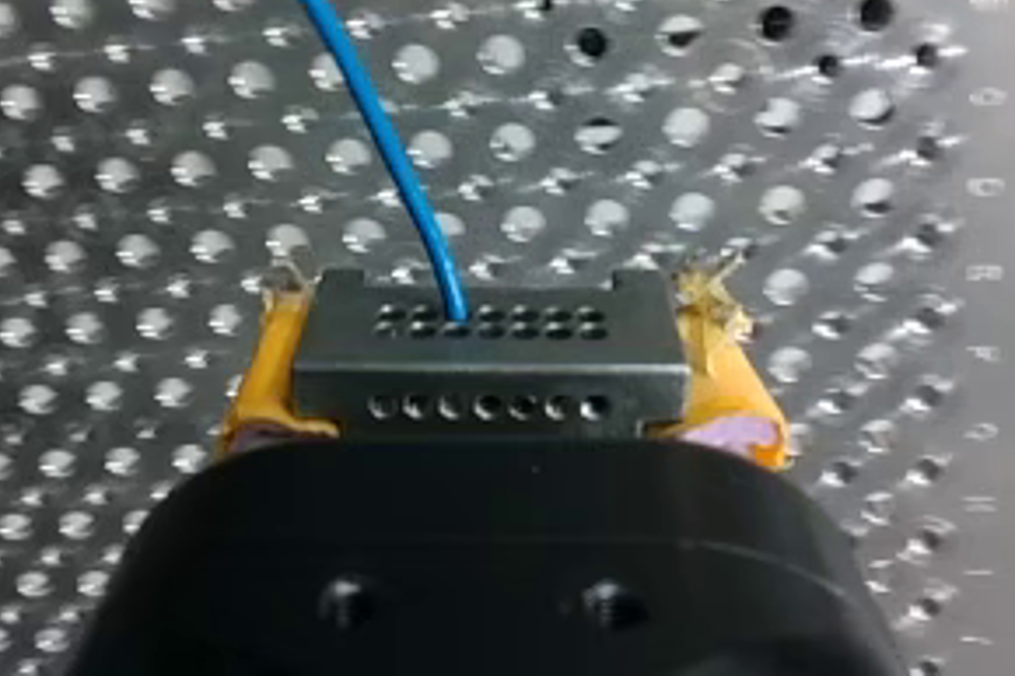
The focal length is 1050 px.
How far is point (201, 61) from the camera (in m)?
0.252
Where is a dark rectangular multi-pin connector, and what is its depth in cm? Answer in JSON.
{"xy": [565, 366], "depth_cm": 10.9}
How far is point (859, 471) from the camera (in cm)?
28.5
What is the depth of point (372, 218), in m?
0.262
